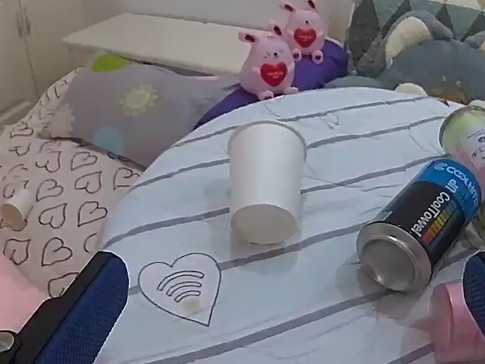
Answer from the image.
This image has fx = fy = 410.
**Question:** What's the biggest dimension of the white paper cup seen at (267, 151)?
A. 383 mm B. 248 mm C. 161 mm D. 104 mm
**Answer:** D.

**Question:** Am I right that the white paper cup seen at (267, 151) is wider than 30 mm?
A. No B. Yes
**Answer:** B.

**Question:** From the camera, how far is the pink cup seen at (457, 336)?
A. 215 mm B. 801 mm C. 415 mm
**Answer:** A.

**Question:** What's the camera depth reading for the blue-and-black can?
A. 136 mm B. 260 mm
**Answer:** B.

